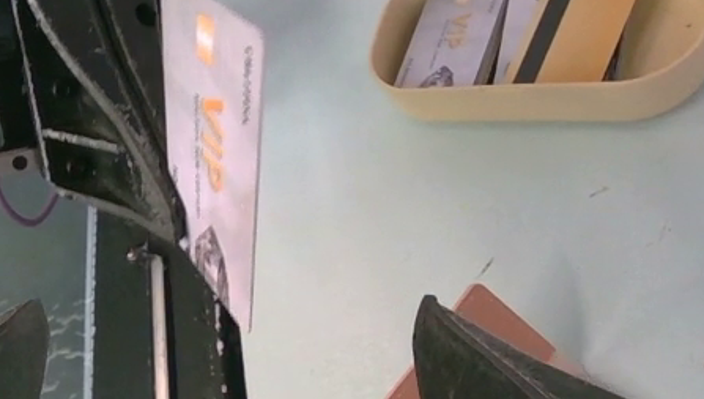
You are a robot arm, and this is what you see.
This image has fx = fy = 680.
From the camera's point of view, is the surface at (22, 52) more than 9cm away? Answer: Yes.
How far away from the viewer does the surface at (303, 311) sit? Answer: Estimated at 0.45m.
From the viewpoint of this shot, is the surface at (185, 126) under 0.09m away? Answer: No.
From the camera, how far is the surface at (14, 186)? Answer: 0.66m.
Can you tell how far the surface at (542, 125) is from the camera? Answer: Close to 0.43m.
